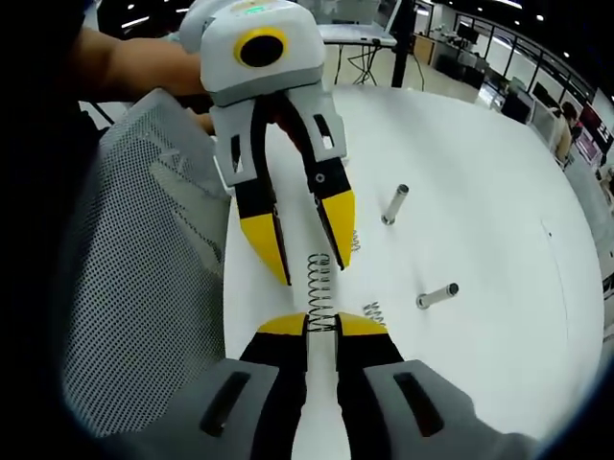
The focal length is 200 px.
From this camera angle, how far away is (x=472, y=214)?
22.8 cm

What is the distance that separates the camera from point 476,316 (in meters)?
0.159

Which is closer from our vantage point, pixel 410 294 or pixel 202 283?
pixel 410 294

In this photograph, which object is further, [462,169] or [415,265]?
[462,169]

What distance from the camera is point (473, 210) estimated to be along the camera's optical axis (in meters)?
0.231

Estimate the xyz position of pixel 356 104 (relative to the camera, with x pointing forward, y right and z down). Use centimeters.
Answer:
(37.3, 8.8, -26.0)

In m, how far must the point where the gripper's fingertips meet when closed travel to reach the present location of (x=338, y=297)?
0.064

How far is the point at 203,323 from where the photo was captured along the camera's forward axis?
0.182m

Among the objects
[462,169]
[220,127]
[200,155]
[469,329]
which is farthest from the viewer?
[462,169]

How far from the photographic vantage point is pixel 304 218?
0.233m

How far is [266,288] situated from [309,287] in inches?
1.74

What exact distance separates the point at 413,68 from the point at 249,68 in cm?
394.2

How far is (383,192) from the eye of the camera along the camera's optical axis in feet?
0.816

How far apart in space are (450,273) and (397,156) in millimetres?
190

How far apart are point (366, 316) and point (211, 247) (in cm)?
20.2

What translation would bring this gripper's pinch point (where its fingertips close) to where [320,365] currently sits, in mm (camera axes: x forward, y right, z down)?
(28, 1, 65)

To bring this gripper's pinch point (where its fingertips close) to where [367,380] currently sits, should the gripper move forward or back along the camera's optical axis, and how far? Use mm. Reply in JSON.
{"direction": "back", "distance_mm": 78}

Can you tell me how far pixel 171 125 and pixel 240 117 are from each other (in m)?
0.149

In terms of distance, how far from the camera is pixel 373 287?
0.619 feet

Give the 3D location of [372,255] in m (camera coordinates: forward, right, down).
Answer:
(0.207, 0.061, 0.031)

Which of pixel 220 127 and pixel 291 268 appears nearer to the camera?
pixel 220 127

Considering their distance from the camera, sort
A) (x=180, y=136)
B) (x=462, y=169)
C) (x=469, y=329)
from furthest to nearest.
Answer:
(x=462, y=169), (x=180, y=136), (x=469, y=329)

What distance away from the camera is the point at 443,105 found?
39.9 centimetres

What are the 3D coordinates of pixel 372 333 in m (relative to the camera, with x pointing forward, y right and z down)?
(0.080, 0.026, 0.049)

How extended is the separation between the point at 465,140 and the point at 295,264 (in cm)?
43.0

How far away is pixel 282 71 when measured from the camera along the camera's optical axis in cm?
9.0

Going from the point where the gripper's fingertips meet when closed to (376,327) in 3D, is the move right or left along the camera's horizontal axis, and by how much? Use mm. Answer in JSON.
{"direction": "right", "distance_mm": 26}
